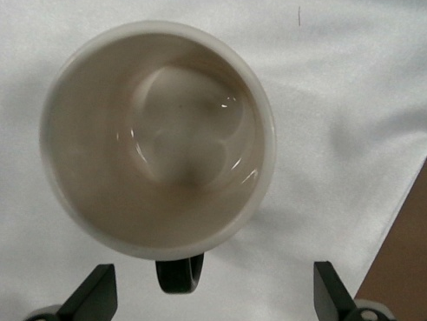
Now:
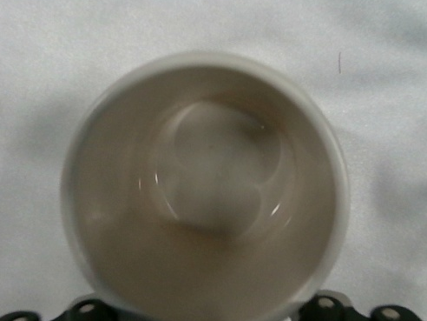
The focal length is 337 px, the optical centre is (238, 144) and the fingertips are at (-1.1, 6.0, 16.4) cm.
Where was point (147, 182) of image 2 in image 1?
[124, 136]
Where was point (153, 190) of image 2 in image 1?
[129, 145]
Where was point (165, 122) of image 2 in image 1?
[138, 84]
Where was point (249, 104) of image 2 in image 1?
[210, 68]
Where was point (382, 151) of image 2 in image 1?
[339, 97]
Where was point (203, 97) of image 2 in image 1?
[170, 61]
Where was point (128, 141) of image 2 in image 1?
[100, 100]
